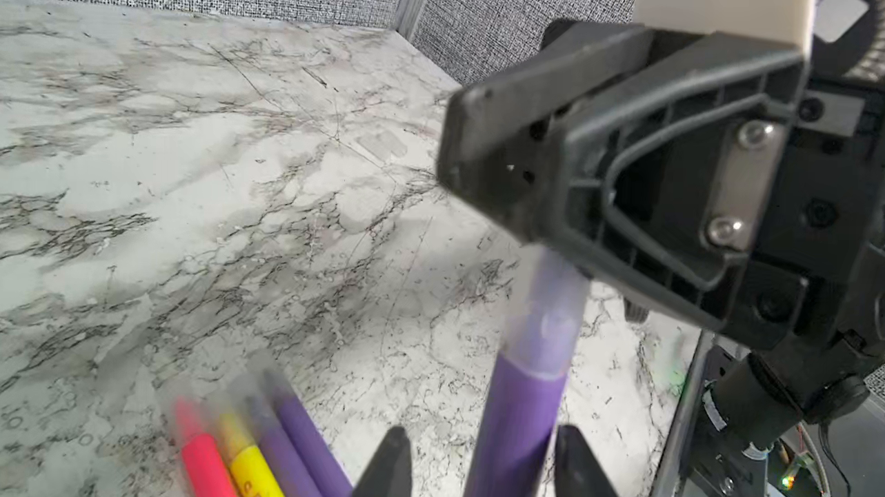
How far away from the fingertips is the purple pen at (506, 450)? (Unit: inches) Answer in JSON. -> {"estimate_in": 0.5}
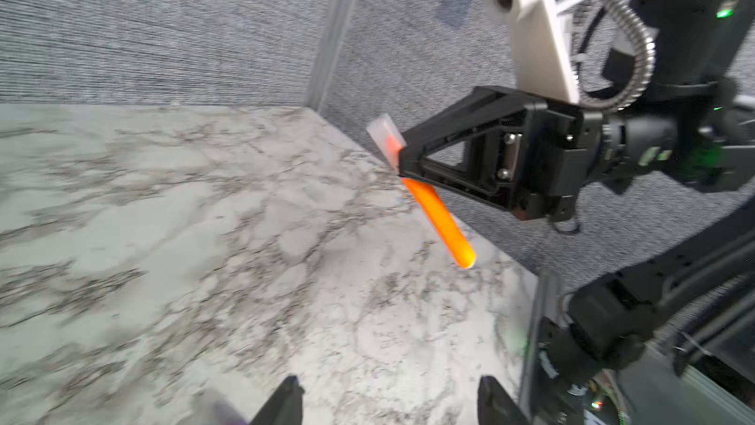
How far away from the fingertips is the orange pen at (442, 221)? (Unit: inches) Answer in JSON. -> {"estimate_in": 5.3}
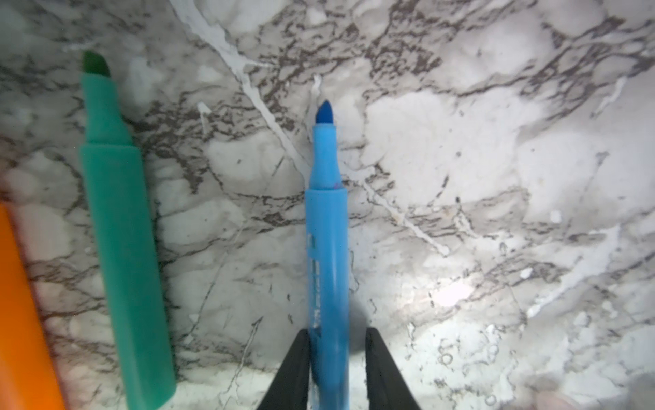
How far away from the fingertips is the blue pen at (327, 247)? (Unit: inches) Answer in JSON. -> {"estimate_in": 1.7}
